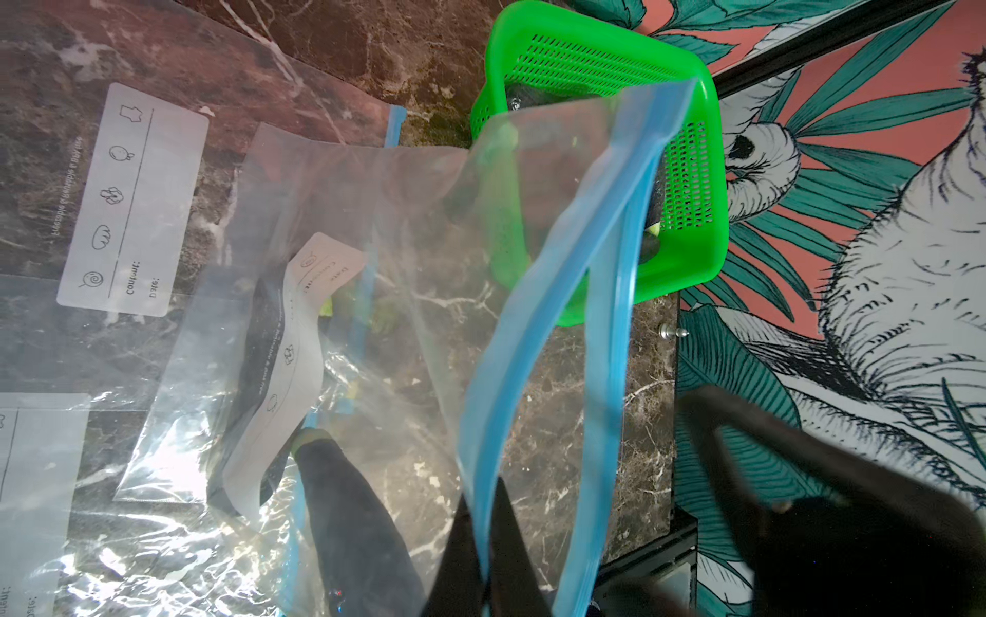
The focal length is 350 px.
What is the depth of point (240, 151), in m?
0.263
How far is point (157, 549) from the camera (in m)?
0.238
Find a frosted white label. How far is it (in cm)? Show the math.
Location: (128, 236)
Edge pixels: (110, 310), (159, 99)
Apparent size = sqrt((159 - 110)^2 + (310 - 99)^2) = 217 px
Real size: about 13.9 cm
Distance = focal length * real size / apparent size = 350 * 13.9 / 217 = 22.4 cm
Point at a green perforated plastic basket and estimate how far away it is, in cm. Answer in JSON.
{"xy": [556, 50], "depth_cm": 32.7}
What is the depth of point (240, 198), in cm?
26.3
